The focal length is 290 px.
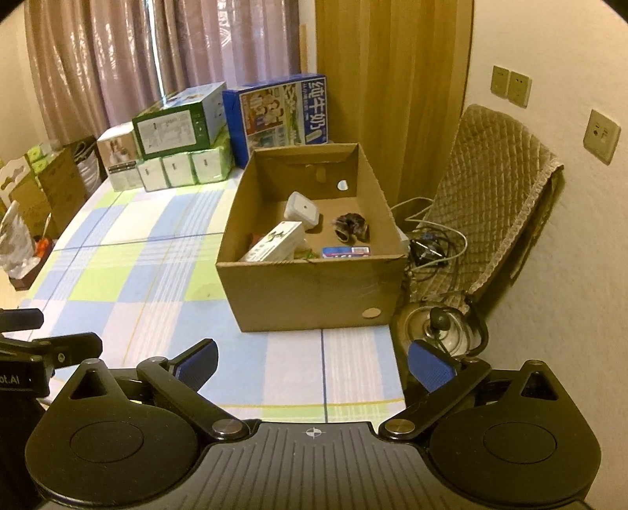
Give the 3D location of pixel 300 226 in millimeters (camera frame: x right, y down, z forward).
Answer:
(-19, -70, 452)

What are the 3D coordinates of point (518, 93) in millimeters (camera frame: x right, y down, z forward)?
(544, -471, 527)

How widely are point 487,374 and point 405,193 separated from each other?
108.7 centimetres

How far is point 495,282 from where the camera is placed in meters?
0.792

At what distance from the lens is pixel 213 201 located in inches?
25.97

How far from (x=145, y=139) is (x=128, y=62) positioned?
1197mm

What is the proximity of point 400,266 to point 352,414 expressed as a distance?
18.3 centimetres

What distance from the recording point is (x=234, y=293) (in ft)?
1.131

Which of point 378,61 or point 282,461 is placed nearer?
point 282,461

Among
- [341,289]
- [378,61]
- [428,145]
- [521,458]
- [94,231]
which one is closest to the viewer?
[521,458]

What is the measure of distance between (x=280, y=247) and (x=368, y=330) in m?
0.170

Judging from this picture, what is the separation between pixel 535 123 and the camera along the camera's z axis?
1.661ft

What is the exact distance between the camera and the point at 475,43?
0.616 metres

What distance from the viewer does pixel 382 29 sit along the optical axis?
0.625 m

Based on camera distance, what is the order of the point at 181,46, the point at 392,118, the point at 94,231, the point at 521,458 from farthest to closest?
the point at 181,46
the point at 392,118
the point at 94,231
the point at 521,458

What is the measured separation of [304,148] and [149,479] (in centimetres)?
58.0

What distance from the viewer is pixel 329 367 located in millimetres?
364

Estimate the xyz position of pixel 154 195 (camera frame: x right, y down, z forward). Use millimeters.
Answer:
(-432, -207, 701)

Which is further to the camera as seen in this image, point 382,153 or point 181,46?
point 181,46

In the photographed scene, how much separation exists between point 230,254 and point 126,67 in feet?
5.607

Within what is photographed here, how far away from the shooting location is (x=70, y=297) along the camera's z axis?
455 mm

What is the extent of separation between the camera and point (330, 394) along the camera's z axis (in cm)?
33.8

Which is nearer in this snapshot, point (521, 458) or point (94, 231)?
point (521, 458)
